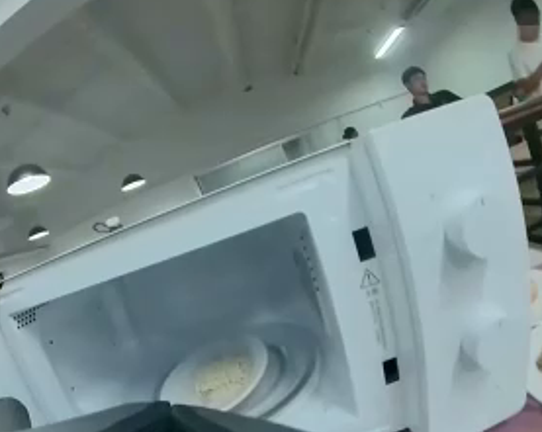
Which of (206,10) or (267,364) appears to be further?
(206,10)

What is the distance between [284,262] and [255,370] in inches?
7.80

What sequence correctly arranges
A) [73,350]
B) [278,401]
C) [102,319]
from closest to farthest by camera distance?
[278,401] → [73,350] → [102,319]

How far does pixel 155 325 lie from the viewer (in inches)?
18.15

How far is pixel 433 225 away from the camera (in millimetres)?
175

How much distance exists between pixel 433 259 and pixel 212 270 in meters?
0.35

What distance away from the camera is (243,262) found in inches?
18.34

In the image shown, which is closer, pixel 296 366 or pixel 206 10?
pixel 296 366

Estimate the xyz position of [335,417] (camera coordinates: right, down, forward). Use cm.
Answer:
(6.2, 16.0, 22.0)

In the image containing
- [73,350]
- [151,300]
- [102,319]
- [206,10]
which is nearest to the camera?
[73,350]

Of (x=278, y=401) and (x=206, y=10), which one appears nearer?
(x=278, y=401)

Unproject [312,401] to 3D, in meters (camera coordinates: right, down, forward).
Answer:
(0.046, 0.163, 0.245)

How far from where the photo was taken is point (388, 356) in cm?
20.9

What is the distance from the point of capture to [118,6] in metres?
1.96

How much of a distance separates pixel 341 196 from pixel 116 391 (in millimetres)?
380

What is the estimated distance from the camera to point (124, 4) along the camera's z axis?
196.4 cm

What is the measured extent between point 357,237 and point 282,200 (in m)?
0.06

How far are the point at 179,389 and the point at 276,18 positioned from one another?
352.3 cm

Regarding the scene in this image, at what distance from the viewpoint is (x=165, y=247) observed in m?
0.20

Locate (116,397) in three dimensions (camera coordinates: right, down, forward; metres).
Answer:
(-0.195, 0.249, 0.315)

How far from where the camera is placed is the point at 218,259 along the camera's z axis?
464mm

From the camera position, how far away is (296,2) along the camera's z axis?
2838 millimetres

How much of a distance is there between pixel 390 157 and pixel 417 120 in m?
0.03
